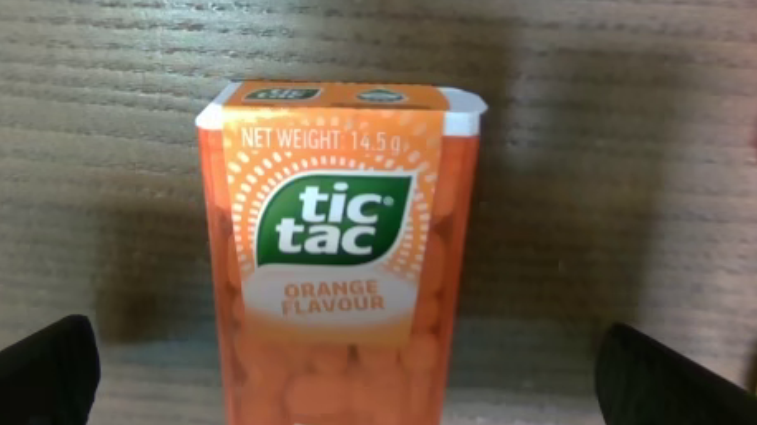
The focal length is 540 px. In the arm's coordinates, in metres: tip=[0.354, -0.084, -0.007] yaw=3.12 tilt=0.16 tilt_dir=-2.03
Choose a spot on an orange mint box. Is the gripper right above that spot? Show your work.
Orange mint box: at (344, 263)
Going straight down, the gripper lands at: (336, 355)
Error right in the picture: about 0.001 m
Error up in the picture: about 0.026 m
Picture right, in the arm's axes = (cos(yaw), sin(yaw)) = (cos(3.12), sin(3.12)) = (-1.000, 0.022)
Picture up, in the arm's axes = (-sin(yaw), cos(yaw)) = (-0.022, -1.000)
Move = error right * picture right + error up * picture up = 0.001 * (-1.000, 0.022) + 0.026 * (-0.022, -1.000) = (-0.002, -0.026) m
Goal = tip + move = (0.354, -0.084) + (-0.002, -0.026) = (0.352, -0.110) m
Length of the move = sqrt((-0.002)^2 + (-0.026)^2) = 0.026 m
Lined up (within 0.02 m)? 0.026 >= 0.02, so no
